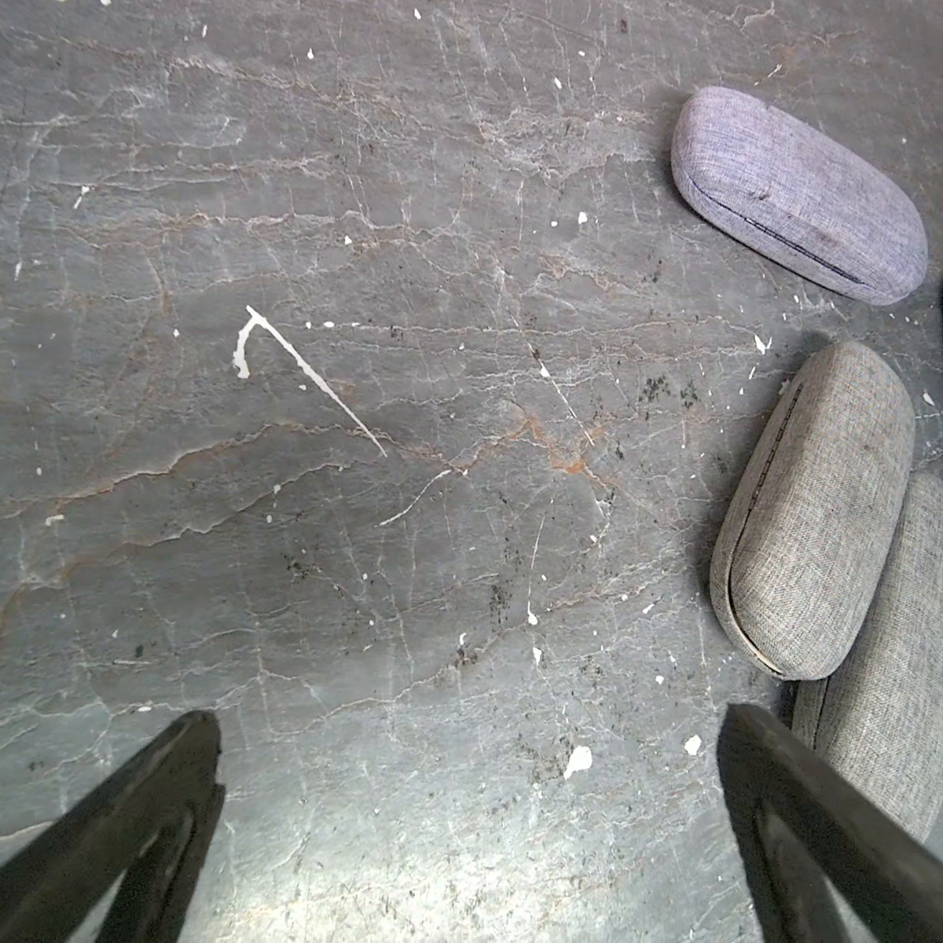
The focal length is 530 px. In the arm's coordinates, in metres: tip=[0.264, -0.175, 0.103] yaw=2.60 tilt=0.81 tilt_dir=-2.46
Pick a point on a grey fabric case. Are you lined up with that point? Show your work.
Grey fabric case: pixel (797, 198)
Spot straight below the gripper: (381, 687)
Error right in the image ≈ 0.183 m
Error up in the image ≈ 0.200 m
Image right, in the arm's axes = (cos(yaw), sin(yaw)) = (cos(2.60), sin(2.60)) = (-0.857, 0.516)
Image up, in the arm's axes = (-sin(yaw), cos(yaw)) = (-0.516, -0.857)
Move = error right × image right + error up × image up = 0.183 × (-0.857, 0.516) + 0.200 × (-0.516, -0.857) = (-0.260, -0.077) m
Target = tip + move = (0.264, -0.175) + (-0.260, -0.077) = (0.004, -0.252) m
Length of the move = √((-0.260)² + (-0.077)²) = 0.271 m
Lined up (within 0.02 m)? 0.271 ≥ 0.02, so no
